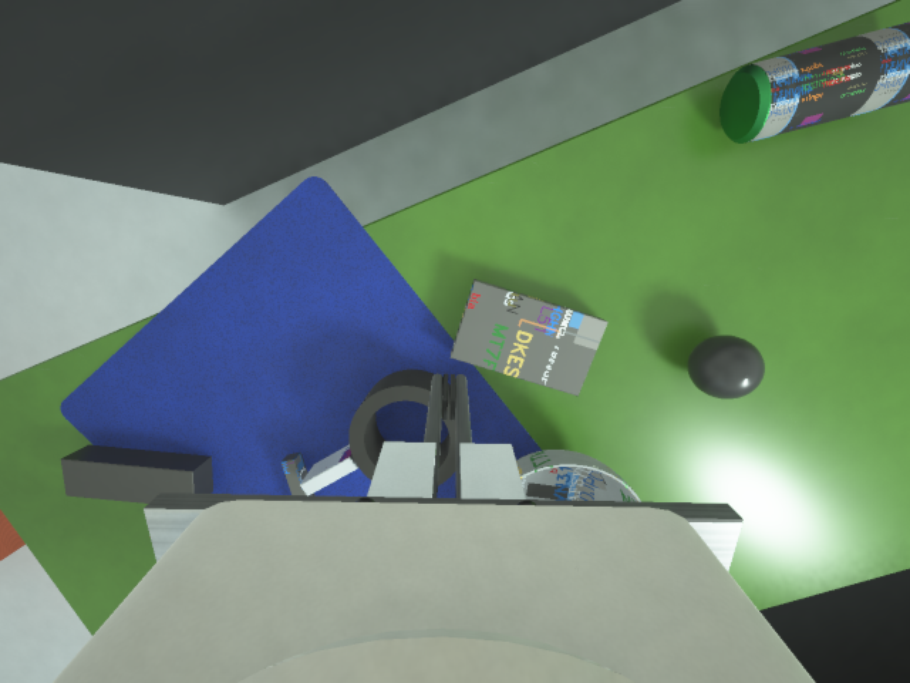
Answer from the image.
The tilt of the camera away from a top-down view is 13 degrees.
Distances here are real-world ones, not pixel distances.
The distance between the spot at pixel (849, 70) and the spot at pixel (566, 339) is 26.5 centimeters.
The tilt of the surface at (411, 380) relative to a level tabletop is 89 degrees.
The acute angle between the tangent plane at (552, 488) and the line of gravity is 90 degrees.
